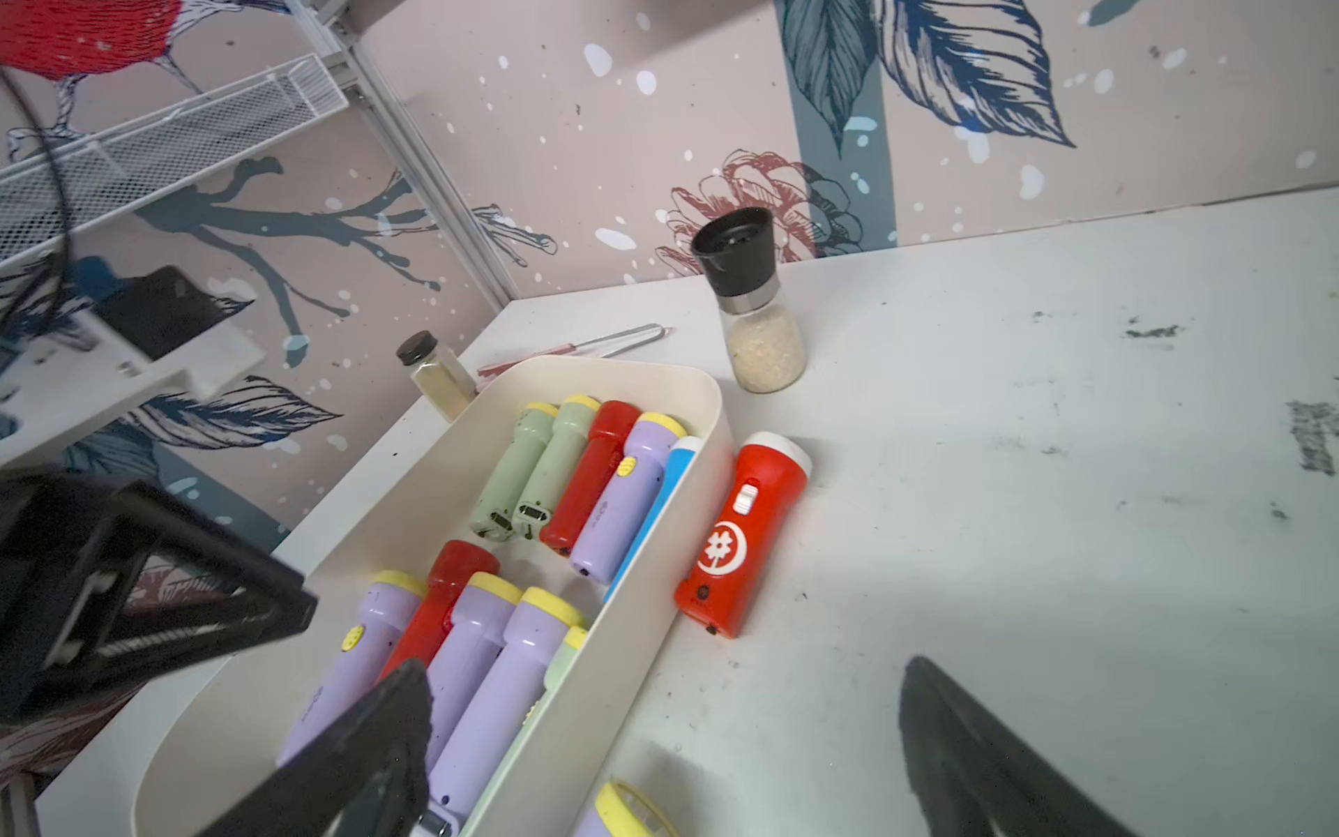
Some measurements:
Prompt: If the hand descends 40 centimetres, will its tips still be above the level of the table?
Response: No.

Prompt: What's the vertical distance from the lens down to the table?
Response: The camera is at 26.7 centimetres.

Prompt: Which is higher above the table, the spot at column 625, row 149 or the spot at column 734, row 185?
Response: It's the spot at column 625, row 149.

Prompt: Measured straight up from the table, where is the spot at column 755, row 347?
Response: Its height is 4.6 centimetres.

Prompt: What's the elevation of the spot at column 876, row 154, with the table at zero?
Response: Its height is 7.3 centimetres.

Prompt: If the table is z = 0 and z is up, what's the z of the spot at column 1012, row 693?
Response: Its height is 0.0 centimetres.

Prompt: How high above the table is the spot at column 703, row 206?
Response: Its height is 6.1 centimetres.

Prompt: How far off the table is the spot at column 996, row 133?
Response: It's 6.7 centimetres up.

